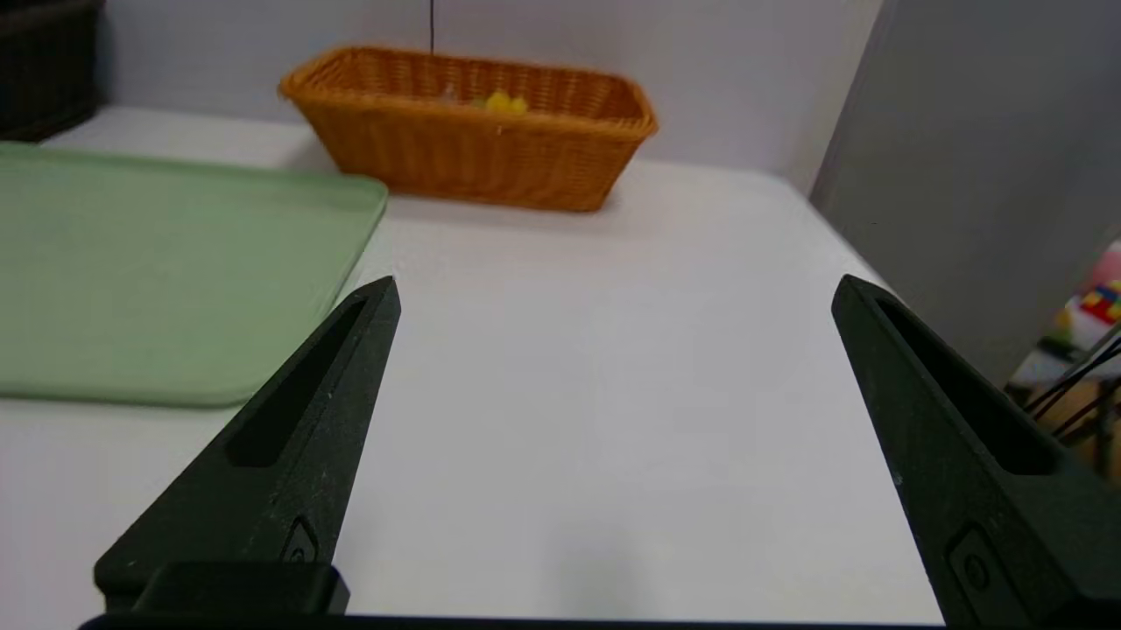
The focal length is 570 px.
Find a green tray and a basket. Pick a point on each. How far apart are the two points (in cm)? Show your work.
Green tray: pixel (177, 263), depth ≈ 35.2 cm
Basket: pixel (468, 167), depth ≈ 45.7 cm
Difference across the image ≈ 18.6 cm
Depth difference = 45.7 − 35.2 = 10.5 cm
Straight-line distance = √(difference across the image² + depth difference²) = √(18.6² + 10.5²) = 21.4 cm
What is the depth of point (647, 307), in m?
0.378
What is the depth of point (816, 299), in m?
0.415
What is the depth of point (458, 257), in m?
0.403
